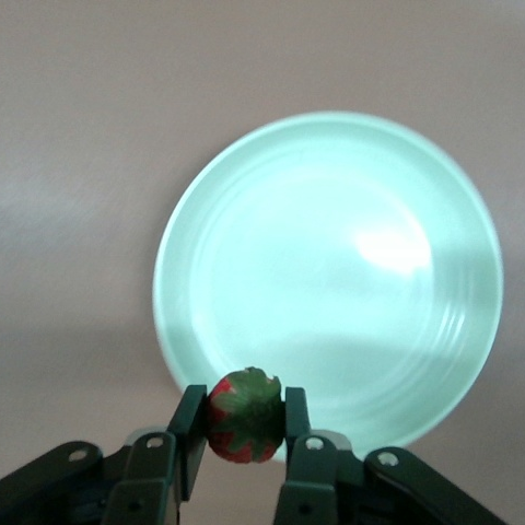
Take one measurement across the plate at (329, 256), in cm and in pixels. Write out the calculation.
Real span ~ 19.5 cm
Opposite edges: (174, 212), (495, 334)
Span in pixels = sqrt((495 - 174)**2 + (334 - 212)**2) = 343 px
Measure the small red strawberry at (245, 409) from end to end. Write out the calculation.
Real span ~ 3.1 cm
Opposite edges: (245, 369), (245, 462)
Span in pixels = 462 - 369 = 93 px
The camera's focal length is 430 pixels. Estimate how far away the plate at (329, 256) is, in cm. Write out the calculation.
Distance = focal length * real span / span in pixels = 430 * 19.5 / 343 = 24.4 cm
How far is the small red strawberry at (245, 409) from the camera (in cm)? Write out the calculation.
Distance = focal length * real span / span in pixels = 430 * 3.1 / 93 = 14.3 cm
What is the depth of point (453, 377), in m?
0.251
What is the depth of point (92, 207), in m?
0.254
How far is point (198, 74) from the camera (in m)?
0.252
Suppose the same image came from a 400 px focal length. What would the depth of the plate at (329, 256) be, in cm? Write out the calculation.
Distance = focal length * real span / span in pixels = 400 * 19.5 / 343 = 22.7 cm
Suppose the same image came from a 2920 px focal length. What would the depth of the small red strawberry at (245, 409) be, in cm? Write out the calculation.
Distance = focal length * real span / span in pixels = 2920 * 3.1 / 93 = 97.3 cm
